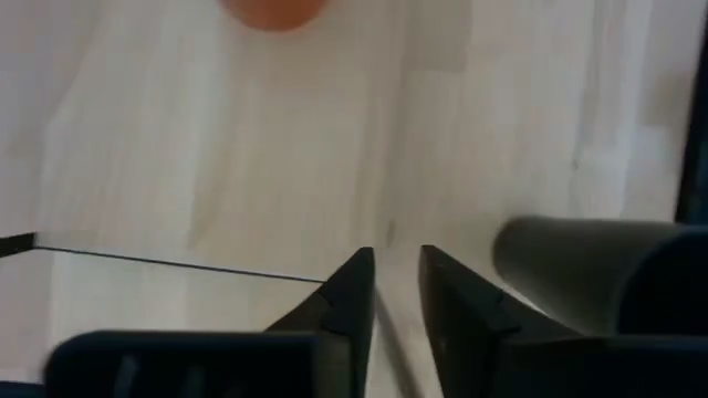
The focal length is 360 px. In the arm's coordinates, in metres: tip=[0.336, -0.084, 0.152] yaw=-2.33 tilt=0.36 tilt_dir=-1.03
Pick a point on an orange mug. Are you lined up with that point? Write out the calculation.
Orange mug: at (279, 16)
Spot straight below the gripper: (351, 228)
Error right in the picture ≈ -0.050 m
Error up in the picture ≈ 0.143 m
Picture right, in the arm's axes = (cos(yaw), sin(yaw)) = (cos(-2.33), sin(-2.33)) = (-0.688, -0.725)
Picture up, in the arm's axes = (-sin(yaw), cos(yaw)) = (0.725, -0.688)
Move = error right × picture right + error up × picture up = -0.050 × (-0.688, -0.725) + 0.143 × (0.725, -0.688) = (0.138, -0.062) m
Target = tip + move = (0.336, -0.084) + (0.138, -0.062) = (0.474, -0.146) m
Distance to move = √(0.138² + (-0.062)²) = 0.151 m
Lined up (within 0.02 m)? 0.151 ≥ 0.02, so no
